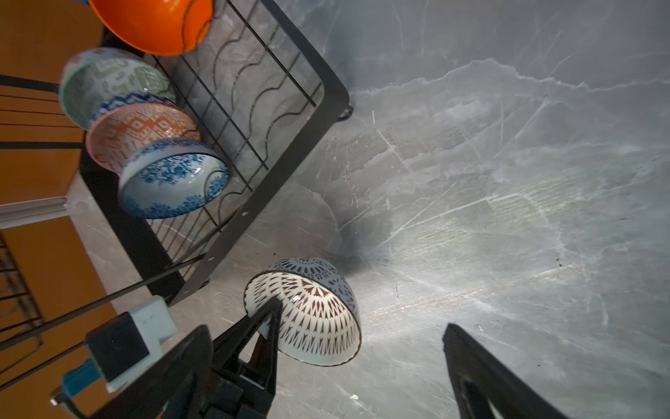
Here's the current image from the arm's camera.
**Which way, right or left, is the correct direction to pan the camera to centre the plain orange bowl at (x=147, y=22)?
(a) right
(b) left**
b

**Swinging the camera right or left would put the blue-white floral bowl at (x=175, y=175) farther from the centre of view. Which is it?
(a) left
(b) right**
b

